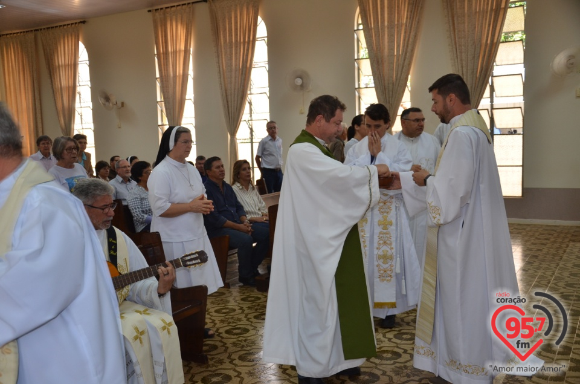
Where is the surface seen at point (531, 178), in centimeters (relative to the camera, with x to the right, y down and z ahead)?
(462, -25, 967)

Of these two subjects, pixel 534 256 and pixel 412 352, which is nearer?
pixel 412 352

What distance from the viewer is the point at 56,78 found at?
1490 cm

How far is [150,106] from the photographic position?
13.8 metres

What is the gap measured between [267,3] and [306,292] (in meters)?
9.95

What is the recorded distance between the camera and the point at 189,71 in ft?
43.4

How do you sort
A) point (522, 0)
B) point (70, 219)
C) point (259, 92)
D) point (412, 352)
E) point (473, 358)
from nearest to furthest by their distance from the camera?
point (70, 219) < point (473, 358) < point (412, 352) < point (522, 0) < point (259, 92)

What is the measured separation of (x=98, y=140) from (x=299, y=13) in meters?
7.08

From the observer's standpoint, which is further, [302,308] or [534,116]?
[534,116]

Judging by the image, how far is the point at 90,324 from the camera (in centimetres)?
160

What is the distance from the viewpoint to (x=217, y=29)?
40.5 feet

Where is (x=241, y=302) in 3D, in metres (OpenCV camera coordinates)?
(-0.52, 1.18, 5.44)

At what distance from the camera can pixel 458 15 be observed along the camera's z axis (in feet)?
32.1

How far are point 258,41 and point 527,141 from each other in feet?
21.4

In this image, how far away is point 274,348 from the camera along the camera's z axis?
333 cm

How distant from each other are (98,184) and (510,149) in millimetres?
8872

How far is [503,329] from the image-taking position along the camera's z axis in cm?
322

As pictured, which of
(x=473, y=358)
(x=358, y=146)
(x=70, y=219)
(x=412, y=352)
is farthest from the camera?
(x=358, y=146)

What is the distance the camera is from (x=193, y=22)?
1276cm

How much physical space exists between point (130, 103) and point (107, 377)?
1338cm

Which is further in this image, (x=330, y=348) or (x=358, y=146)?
(x=358, y=146)

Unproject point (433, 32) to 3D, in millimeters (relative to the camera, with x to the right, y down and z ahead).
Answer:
(2891, -3202, 10172)

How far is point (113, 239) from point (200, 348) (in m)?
1.26
